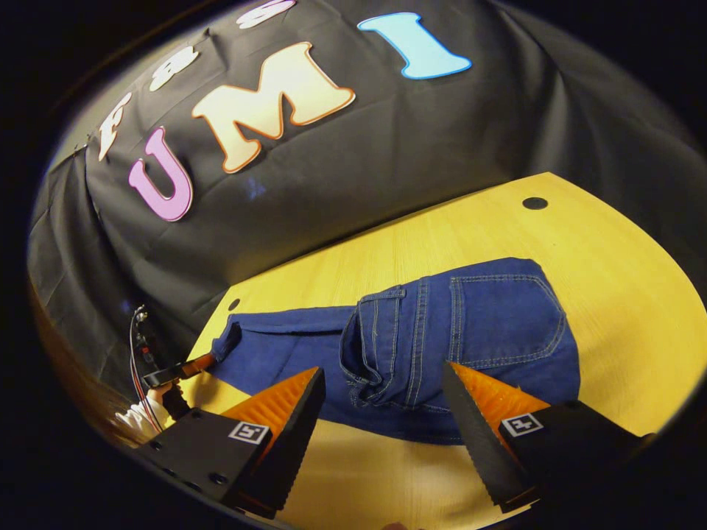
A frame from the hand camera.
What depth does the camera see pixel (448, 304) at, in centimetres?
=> 23.1 cm
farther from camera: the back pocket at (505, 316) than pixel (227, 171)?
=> No
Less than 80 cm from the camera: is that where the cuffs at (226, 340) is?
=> Yes
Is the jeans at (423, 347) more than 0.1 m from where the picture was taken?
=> Yes
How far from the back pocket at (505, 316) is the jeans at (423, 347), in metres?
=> 0.090 m
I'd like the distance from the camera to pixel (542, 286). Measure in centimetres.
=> 19.2 cm
